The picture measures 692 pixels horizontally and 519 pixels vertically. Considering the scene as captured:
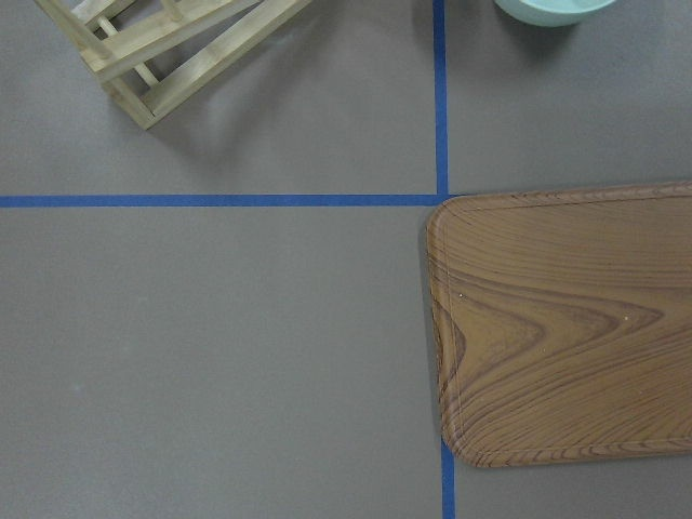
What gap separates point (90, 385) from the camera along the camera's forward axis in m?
0.41

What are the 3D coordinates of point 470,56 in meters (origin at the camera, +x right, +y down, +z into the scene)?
(0.109, -0.180, 0.440)

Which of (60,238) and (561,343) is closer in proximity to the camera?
(561,343)

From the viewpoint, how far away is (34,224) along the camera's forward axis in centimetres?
42.8

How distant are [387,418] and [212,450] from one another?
144 mm

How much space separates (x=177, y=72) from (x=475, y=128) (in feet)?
0.84

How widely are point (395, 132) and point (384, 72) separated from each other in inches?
2.15

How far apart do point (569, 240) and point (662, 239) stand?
0.08m

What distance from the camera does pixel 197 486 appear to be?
15.90 inches

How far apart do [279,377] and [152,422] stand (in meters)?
0.11

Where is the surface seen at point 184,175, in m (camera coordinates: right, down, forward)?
(-0.139, -0.074, 0.432)

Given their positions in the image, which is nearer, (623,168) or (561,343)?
(561,343)

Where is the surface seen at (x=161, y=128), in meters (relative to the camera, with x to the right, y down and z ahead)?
(-0.160, -0.117, 0.436)

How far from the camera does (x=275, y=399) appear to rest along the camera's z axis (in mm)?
410

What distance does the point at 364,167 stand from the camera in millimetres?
431

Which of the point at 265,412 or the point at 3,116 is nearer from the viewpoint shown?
the point at 265,412

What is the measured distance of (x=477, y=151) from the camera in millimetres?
431

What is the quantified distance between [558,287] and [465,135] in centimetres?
14.8

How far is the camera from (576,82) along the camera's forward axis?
17.14 inches

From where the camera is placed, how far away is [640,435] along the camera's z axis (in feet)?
1.29

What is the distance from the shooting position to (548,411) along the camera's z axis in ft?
1.29
